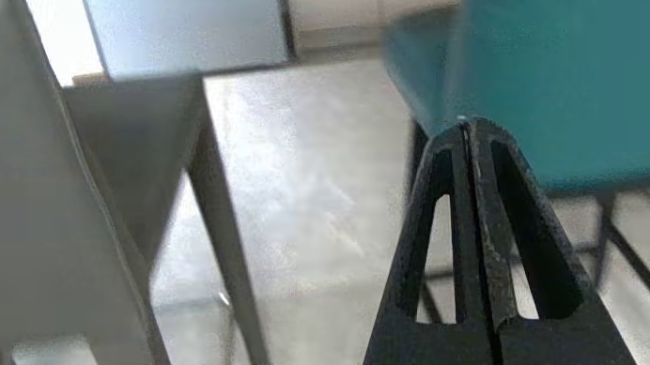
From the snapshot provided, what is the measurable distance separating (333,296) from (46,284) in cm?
84.1

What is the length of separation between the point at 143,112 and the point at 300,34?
1.652m

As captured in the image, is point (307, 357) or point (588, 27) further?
point (307, 357)

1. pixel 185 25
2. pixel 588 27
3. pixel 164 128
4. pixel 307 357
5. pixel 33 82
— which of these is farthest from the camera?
pixel 185 25

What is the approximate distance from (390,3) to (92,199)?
1982 millimetres

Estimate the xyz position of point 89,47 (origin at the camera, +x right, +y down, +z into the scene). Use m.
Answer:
(-0.767, -0.451, 2.138)

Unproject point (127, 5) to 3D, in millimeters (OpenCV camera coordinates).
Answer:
(-627, -575, 2060)

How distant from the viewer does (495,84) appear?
48.6cm

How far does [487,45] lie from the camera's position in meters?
0.468

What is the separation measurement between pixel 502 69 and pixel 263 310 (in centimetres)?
87.6

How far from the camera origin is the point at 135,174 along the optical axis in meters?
0.581

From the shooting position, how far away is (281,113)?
1.942m

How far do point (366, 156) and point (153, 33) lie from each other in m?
0.913

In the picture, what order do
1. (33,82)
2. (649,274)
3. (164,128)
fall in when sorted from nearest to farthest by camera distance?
(33,82)
(164,128)
(649,274)

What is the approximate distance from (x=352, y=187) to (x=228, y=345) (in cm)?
54.7

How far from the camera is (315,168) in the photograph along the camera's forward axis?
5.436ft

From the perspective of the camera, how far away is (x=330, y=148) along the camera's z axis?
5.694ft

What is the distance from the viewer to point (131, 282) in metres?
0.462

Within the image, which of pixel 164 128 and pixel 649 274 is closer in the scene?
pixel 164 128

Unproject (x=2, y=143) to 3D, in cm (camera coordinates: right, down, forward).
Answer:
(-18.3, -2.3, 38.0)

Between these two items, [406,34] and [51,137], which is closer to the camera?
[51,137]

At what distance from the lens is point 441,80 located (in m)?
0.609

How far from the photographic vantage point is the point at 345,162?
65.36 inches
